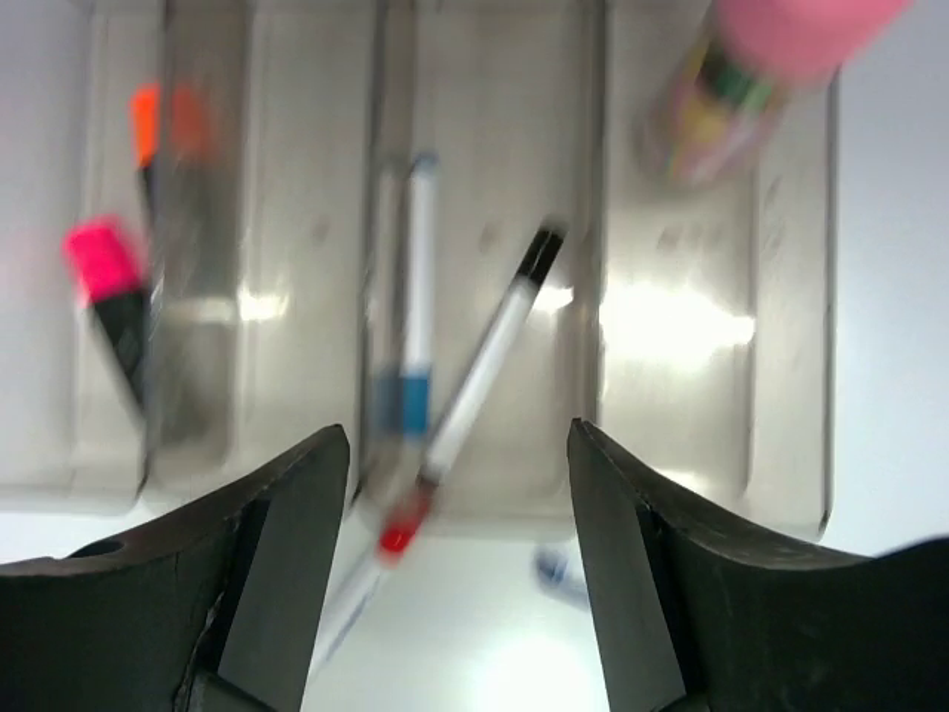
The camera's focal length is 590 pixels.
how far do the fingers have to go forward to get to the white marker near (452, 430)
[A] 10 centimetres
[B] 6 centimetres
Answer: B
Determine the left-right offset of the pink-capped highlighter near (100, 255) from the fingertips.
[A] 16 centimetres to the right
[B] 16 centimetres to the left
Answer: B
